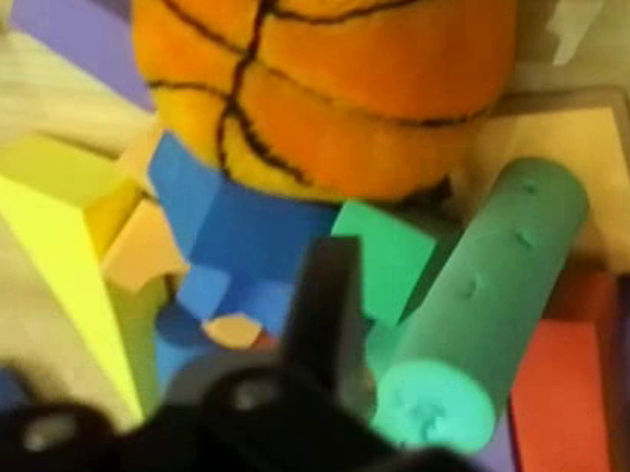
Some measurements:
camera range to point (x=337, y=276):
14.4 centimeters
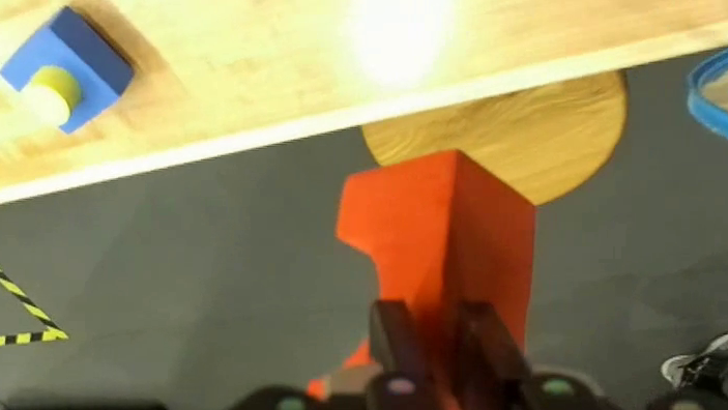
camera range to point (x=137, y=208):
216.0 centimeters
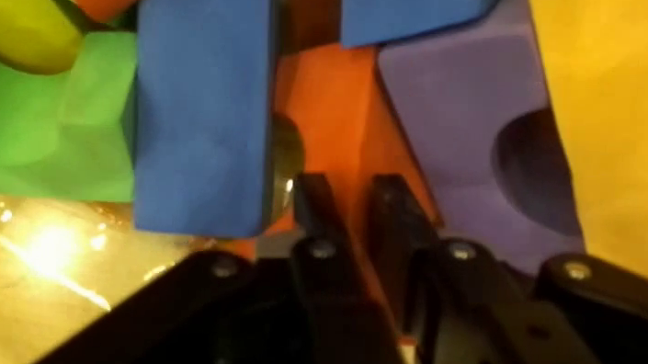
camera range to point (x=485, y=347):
10.2 centimeters
